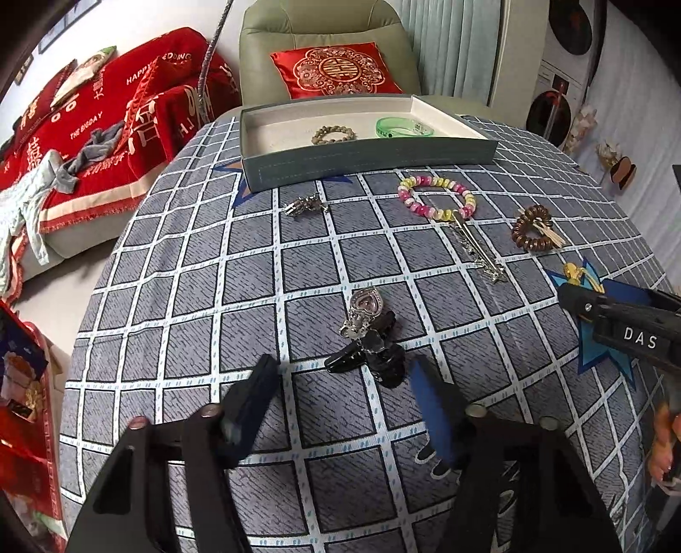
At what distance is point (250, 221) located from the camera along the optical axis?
0.191 metres

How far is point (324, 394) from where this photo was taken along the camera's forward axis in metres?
0.117

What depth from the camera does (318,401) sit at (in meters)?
0.115

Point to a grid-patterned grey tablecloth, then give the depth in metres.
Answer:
(178, 297), 0.151 metres

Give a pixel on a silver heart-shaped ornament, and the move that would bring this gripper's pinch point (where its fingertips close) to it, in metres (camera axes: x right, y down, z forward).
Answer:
[364, 308], offset (0.012, -0.025, 0.010)

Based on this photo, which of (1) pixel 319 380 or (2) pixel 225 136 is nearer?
(1) pixel 319 380

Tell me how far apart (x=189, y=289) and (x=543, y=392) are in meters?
0.230

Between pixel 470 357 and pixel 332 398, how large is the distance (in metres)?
0.076

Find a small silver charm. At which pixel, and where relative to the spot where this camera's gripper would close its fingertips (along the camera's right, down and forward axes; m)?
(307, 205), offset (-0.027, -0.100, 0.061)

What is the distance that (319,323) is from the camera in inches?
5.50

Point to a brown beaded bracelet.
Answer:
(334, 135)

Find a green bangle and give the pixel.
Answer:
[404,127]

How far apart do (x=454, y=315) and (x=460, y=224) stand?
0.257 feet

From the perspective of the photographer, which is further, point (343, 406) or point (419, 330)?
point (419, 330)

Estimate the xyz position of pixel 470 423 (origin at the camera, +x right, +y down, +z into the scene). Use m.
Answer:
(0.039, 0.040, 0.066)

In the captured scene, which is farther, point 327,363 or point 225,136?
point 225,136

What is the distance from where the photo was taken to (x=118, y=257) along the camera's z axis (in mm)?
172

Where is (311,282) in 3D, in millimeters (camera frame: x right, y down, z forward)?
(-19, -5, 156)

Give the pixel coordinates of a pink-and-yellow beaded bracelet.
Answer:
(436,196)

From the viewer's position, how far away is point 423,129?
0.284m

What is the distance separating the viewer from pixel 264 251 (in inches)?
6.76

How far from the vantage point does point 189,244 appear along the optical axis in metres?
0.180

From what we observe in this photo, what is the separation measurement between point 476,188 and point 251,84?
101.1 cm
